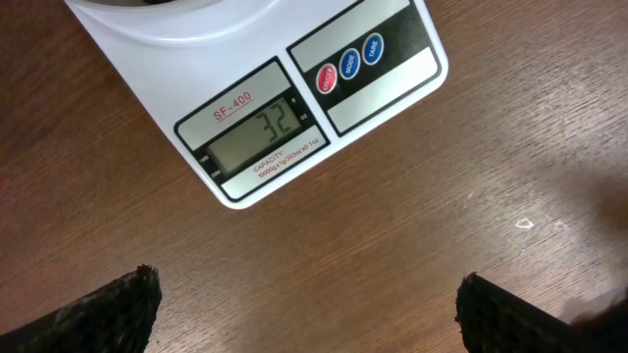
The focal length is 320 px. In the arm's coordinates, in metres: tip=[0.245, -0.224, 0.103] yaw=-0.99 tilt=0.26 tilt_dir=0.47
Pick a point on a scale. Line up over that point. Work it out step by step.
Scale: at (265, 78)
Spot straight below the gripper: (307, 194)
Gap right in the picture ≈ -0.024 m
Gap up in the picture ≈ 0.069 m
Picture right, in the arm's axes = (cos(yaw), sin(yaw)) = (cos(-0.99), sin(-0.99)) = (0.549, -0.836)
Picture up, in the arm's axes = (-sin(yaw), cos(yaw)) = (0.836, 0.549)
Move = gap right · picture right + gap up · picture up = -0.024 · (0.549, -0.836) + 0.069 · (0.836, 0.549) = (0.045, 0.058) m
Target = tip + move = (0.245, -0.224) + (0.045, 0.058) = (0.290, -0.166) m
Length of the move = √(0.045² + 0.058²) = 0.073 m
Lined up before the move (within 0.02 m)? 0.073 ≥ 0.02, so no
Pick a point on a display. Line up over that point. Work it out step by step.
Display: at (273, 124)
Spot straight below the gripper: (307, 194)
Gap right in the picture ≈ -0.020 m
Gap up in the picture ≈ 0.046 m
Picture right, in the arm's axes = (cos(yaw), sin(yaw)) = (cos(-0.99), sin(-0.99)) = (0.549, -0.836)
Picture up, in the arm's axes = (-sin(yaw), cos(yaw)) = (0.836, 0.549)
Move = gap right · picture right + gap up · picture up = -0.020 · (0.549, -0.836) + 0.046 · (0.836, 0.549) = (0.027, 0.042) m
Target = tip + move = (0.245, -0.224) + (0.027, 0.042) = (0.272, -0.182) m
Length of the move = √(0.027² + 0.042²) = 0.050 m
Lined up before the move (within 0.02 m)? 0.050 ≥ 0.02, so no
